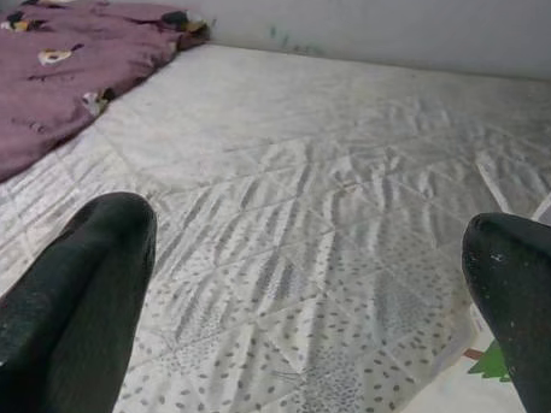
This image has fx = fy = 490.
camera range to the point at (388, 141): 95.8cm
